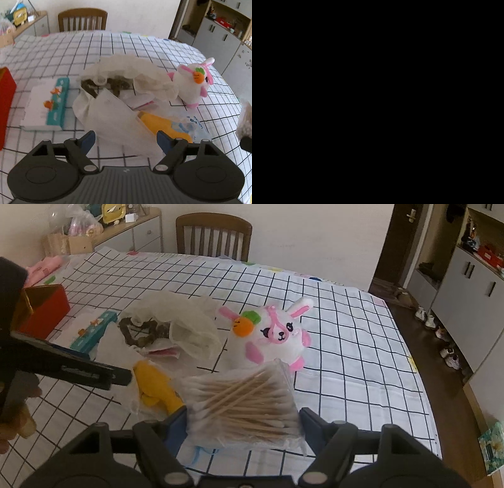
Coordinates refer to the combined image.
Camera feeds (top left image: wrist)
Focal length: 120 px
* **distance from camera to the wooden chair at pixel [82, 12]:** 76.4 cm.
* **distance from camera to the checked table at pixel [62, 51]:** 32.7 cm.
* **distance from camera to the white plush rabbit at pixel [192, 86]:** 21.3 cm.
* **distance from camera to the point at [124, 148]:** 18.1 cm.
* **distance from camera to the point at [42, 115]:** 16.5 cm.
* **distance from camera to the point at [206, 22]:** 158.2 cm.
